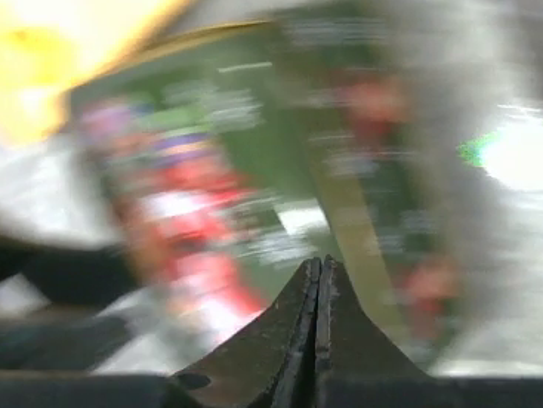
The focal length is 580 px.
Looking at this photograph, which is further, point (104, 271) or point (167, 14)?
point (104, 271)

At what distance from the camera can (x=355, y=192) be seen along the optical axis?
8.19 inches

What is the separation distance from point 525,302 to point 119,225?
200 mm

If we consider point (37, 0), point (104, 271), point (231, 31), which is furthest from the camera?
point (37, 0)

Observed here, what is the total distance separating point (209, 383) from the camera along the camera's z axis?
0.07 meters

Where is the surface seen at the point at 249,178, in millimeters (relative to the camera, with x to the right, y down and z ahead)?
(-7, -9, 211)

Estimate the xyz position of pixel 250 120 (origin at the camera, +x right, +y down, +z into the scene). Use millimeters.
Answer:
(-6, -28, 196)

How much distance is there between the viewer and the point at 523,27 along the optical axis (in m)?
0.19

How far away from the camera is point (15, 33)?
1.329ft

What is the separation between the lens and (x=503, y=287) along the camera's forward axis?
9.47 inches

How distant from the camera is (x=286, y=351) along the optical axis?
0.292 feet

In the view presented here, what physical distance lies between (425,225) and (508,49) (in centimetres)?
7.8

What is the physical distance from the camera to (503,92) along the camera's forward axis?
20.3 centimetres

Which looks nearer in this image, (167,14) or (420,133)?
(420,133)

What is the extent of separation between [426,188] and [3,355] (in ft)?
0.67

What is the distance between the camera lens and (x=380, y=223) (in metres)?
0.22

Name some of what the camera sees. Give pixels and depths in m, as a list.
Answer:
- tin [259, 189]: 0.209 m

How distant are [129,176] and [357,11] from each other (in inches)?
5.02
